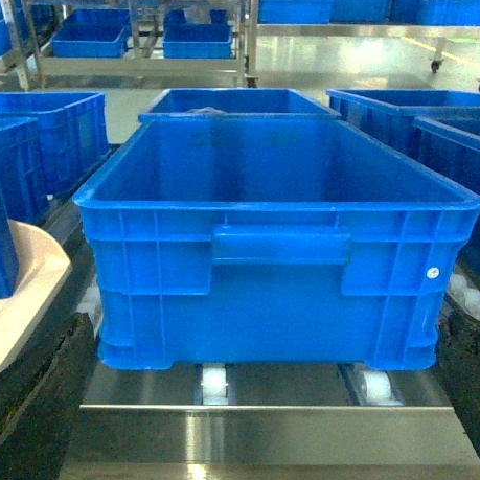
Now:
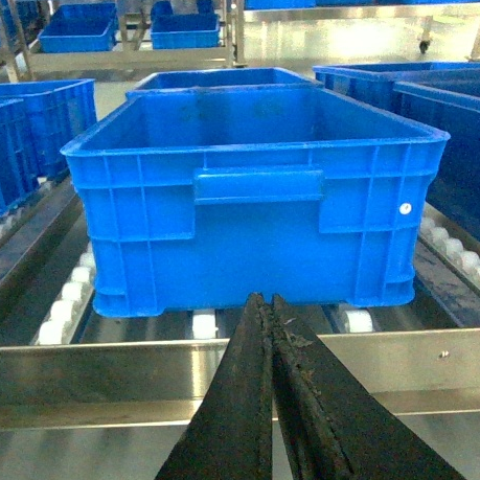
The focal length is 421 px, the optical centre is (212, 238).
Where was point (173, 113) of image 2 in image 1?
[186, 138]
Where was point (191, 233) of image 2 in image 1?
[206, 289]
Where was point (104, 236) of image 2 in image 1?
[113, 288]
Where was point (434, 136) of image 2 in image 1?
[468, 201]
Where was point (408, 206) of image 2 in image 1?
[436, 270]
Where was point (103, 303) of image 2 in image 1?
[109, 354]
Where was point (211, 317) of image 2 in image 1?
[221, 372]
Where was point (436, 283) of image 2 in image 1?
hidden
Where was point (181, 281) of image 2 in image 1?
[192, 336]
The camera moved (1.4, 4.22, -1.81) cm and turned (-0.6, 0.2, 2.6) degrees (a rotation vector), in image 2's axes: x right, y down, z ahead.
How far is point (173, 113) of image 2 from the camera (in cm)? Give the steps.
Match in image 1: (186, 138)
Lens distortion: small
Corrected for the turn = (186, 138) rotated by (0.6, -0.2, -2.6) degrees = (180, 135)
Disparity in y = 135 − 113 = 22 px
Pixels from centre = 135 − 238 = -103 px
Depth = (focal length × move down − pixels from centre × move ahead) / disparity = (421 × 4.22 − (-103) × (-1.81)) / 22 = (1776.62 − 186.43) / 22 = 1590.19 / 22 = 72.3 cm
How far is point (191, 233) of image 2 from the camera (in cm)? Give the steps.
Match in image 1: (206, 289)
Lens distortion: small
Corrected for the turn = (206, 289) rotated by (0.6, -0.2, -2.6) degrees = (207, 285)
Disparity in y = 285 − 233 = 52 px
Pixels from centre = 285 − 238 = 47 px
Depth = (focal length × move down − pixels from centre × move ahead) / disparity = (421 × 4.22 − 47 × (-1.81)) / 52 = (1776.62 − (-85.07)) / 52 = 1861.69 / 52 = 35.8 cm
